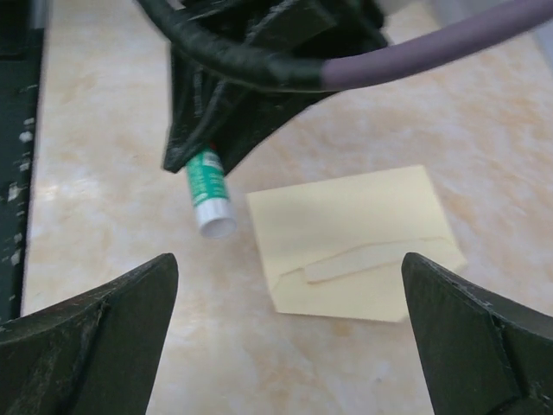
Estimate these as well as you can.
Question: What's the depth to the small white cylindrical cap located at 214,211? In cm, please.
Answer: roughly 18.3 cm

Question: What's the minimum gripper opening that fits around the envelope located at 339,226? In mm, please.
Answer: roughly 157 mm

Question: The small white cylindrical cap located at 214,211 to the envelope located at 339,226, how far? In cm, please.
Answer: roughly 23.6 cm

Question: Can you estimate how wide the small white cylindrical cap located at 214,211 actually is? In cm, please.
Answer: roughly 1.9 cm

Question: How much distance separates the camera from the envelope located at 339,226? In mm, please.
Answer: roughly 403 mm

